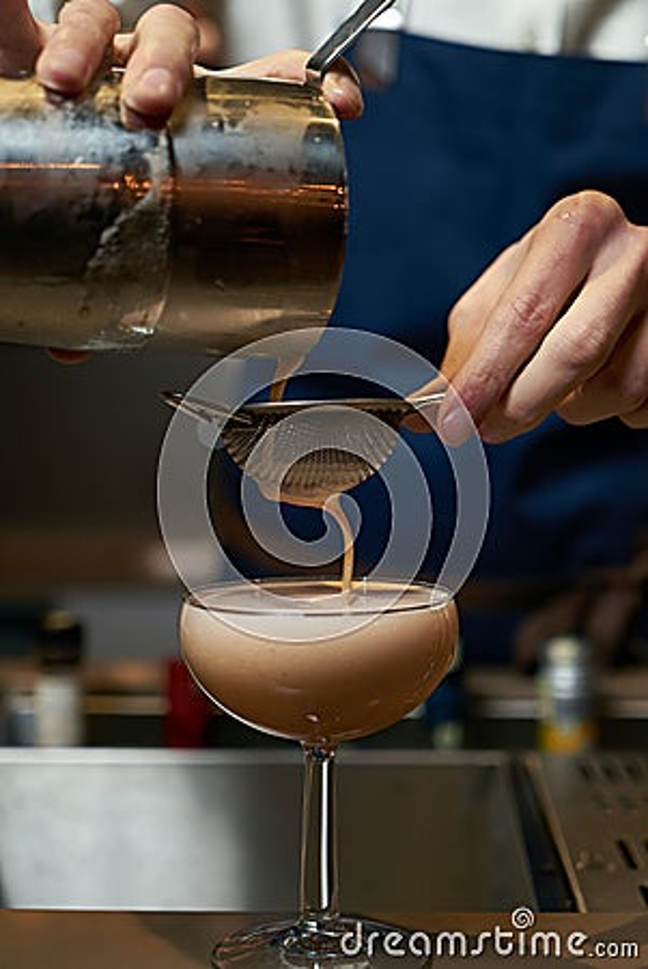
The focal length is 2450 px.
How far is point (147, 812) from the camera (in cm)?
122.3
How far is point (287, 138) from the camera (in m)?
0.846
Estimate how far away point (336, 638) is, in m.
0.887
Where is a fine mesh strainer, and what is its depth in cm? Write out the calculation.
Pixel: (308, 440)
Opposite edges: (168, 403), (433, 420)
Apparent span = √((433 − 168)² + (420 − 403)²) = 266 px
Real span ≈ 9.4 cm
Distance from the camera = focal length × real span ÷ apparent span = 2450 × 9.4 ÷ 266 = 86.6 cm
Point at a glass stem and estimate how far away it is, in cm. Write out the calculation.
Pixel: (319, 838)
Opposite edges: (317, 922), (319, 748)
Apparent span = √((319 − 317)² + (922 − 748)²) = 174 px
Real span ≈ 6.2 cm
Distance from the camera = focal length × real span ÷ apparent span = 2450 × 6.2 ÷ 174 = 87.3 cm
